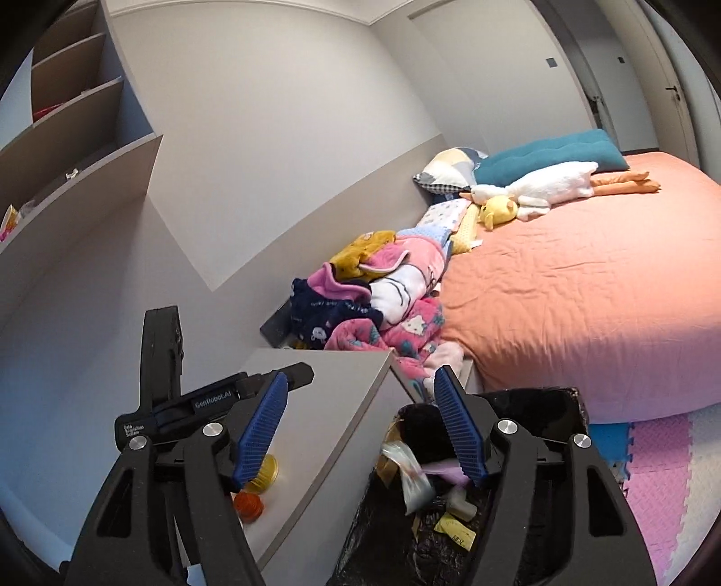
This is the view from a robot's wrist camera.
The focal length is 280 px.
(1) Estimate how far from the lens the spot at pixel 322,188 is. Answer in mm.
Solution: 1038 mm
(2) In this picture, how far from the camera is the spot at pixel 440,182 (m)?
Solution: 1.554 m
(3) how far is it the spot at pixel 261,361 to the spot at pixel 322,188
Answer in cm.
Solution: 71.6 cm
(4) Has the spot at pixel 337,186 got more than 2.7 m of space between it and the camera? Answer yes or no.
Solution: no
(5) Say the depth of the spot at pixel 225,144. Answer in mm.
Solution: 731 mm
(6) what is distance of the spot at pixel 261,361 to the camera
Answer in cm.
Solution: 69.5 cm
